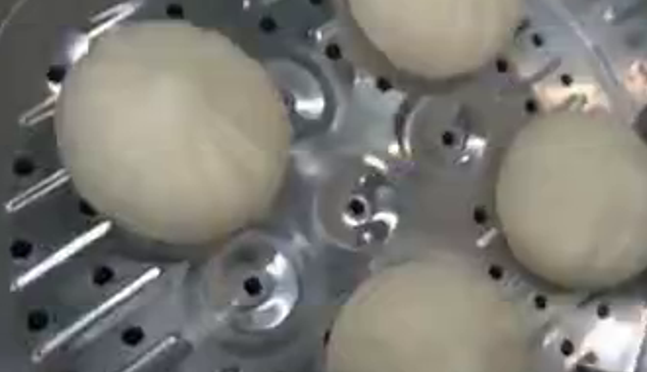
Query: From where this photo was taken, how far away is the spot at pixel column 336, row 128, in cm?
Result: 25.9
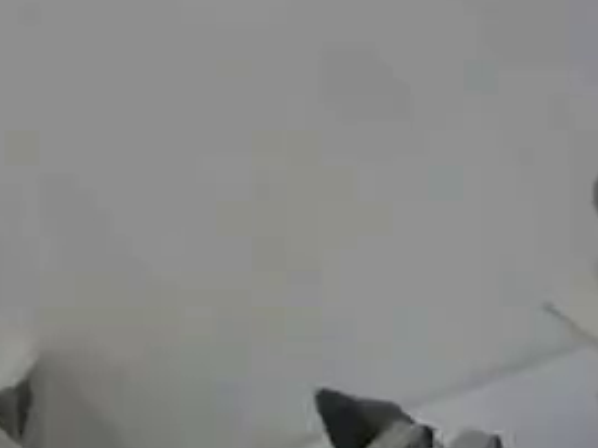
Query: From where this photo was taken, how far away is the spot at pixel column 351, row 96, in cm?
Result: 65.1
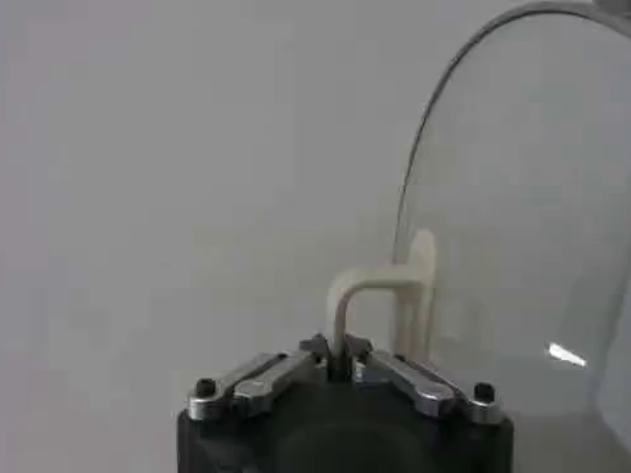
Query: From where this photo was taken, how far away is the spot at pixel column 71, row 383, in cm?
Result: 64.1
